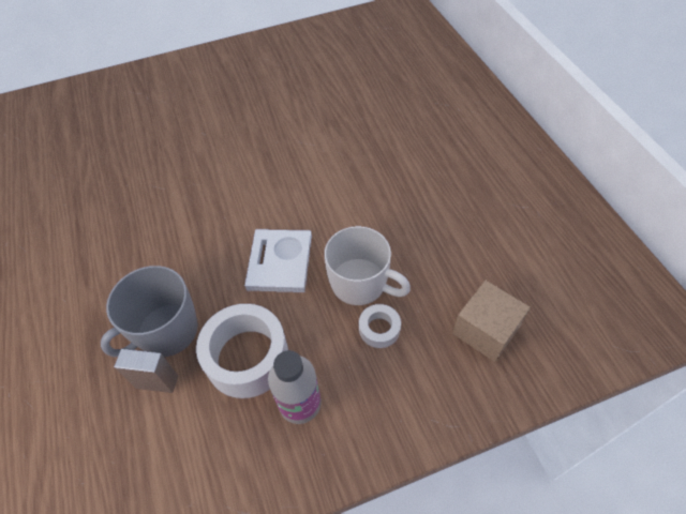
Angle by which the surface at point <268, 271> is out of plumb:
90°
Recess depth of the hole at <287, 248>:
0.7 centimetres
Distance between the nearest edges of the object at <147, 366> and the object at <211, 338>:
3.6 centimetres
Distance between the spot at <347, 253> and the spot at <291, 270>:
8.3 centimetres
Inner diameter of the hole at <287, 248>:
4.1 centimetres
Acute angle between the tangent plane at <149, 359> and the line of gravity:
90°
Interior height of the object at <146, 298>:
8.1 centimetres
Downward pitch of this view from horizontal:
56°
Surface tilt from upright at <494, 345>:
1°
